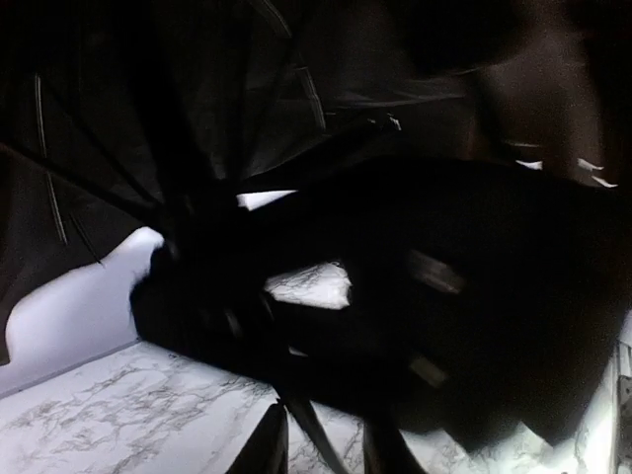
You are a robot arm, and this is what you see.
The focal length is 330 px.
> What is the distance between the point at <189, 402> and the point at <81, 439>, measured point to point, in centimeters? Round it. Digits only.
17
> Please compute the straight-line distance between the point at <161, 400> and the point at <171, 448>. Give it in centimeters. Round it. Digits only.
9
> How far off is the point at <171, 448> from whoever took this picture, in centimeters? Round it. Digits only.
32
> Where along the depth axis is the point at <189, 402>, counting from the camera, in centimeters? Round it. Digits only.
40
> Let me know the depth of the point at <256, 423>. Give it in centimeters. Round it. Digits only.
38
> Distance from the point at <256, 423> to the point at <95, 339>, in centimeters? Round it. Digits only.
34
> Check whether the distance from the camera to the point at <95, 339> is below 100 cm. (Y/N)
Y
